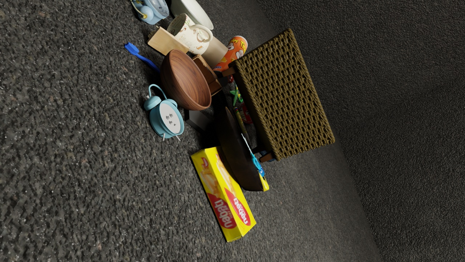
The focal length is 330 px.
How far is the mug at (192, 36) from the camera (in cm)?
88.4
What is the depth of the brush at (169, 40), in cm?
81.9
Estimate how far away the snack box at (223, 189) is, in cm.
73.7
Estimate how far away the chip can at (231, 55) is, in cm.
107.0
